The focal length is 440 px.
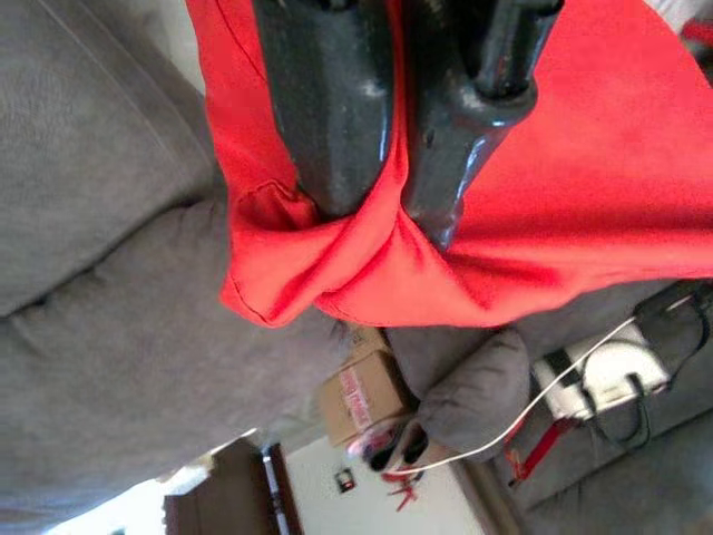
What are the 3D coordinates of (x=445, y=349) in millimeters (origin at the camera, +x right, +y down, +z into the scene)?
(193, 186, 989)

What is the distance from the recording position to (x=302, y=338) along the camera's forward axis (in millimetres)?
453

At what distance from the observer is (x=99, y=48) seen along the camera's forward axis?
1.133 feet

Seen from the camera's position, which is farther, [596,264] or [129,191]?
[129,191]

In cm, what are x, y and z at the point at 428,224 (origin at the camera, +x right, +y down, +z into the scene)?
(1.3, -0.8, 8.2)

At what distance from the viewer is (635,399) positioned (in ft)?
3.749

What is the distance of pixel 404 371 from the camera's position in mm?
1008

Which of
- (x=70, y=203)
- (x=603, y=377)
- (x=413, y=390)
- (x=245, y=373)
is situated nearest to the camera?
(x=70, y=203)

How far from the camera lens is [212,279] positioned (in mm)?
395

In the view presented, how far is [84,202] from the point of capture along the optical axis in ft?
1.226

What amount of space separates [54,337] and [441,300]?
0.447 metres

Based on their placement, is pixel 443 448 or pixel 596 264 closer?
pixel 596 264

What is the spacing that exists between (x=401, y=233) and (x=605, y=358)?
4.104 ft

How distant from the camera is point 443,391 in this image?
927mm

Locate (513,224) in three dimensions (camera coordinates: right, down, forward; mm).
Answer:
(39, -11, 111)

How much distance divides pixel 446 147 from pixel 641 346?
1.302m

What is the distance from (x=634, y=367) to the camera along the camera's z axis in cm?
111.0

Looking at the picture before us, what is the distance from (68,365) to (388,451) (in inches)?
32.44

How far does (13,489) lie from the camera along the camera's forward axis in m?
0.468

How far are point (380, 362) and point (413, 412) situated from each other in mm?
163

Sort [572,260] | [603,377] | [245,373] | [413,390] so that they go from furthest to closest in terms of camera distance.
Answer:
[603,377], [413,390], [245,373], [572,260]

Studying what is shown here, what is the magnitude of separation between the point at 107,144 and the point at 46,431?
0.972 feet

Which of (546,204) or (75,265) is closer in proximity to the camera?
(546,204)
